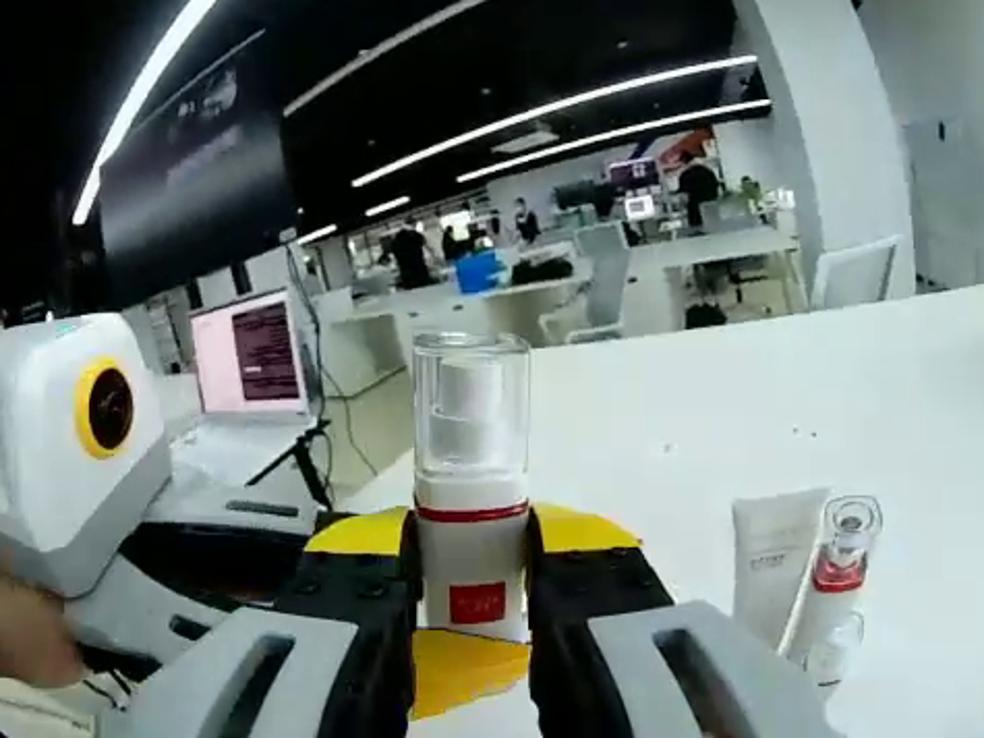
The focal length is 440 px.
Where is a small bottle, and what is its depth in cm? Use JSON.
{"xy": [471, 378], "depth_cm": 9.4}
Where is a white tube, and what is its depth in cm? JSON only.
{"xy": [775, 527], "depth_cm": 18.4}
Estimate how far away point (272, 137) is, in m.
0.55
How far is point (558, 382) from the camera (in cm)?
99.6
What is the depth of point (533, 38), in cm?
323.8
